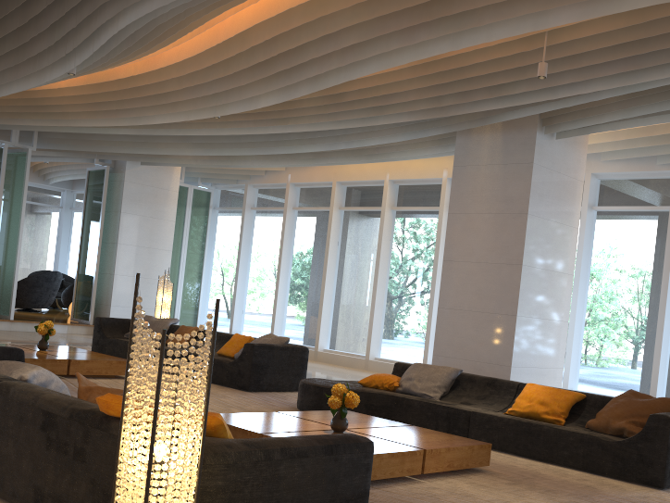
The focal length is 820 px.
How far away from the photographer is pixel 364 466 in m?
3.57

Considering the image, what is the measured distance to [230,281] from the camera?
18.5 meters

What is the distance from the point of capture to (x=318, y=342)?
15.9 m

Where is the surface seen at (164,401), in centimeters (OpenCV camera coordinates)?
(-48, 43, 235)

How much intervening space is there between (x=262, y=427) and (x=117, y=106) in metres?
8.05

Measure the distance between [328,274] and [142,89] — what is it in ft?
18.0

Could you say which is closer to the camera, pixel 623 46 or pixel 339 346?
pixel 623 46

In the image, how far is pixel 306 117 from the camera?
11.6 metres

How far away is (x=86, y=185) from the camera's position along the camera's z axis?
17676mm

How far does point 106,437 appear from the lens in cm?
348

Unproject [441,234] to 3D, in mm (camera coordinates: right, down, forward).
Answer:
(1832, -286, 14019)

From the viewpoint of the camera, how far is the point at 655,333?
36.8 feet

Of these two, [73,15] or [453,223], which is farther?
[453,223]

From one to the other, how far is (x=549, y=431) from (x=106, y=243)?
40.5 feet

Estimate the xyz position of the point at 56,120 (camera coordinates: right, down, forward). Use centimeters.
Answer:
(-443, -207, 1376)

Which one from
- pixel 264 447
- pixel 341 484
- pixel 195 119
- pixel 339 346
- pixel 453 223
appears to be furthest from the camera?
pixel 339 346

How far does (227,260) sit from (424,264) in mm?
5760

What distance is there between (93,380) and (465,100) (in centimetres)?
524

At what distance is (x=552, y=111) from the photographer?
9.76 m

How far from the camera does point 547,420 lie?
710cm

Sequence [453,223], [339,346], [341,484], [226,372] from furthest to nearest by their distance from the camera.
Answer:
[339,346] → [453,223] → [226,372] → [341,484]

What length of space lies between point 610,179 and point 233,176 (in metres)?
8.78

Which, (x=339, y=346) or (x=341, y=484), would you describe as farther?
(x=339, y=346)
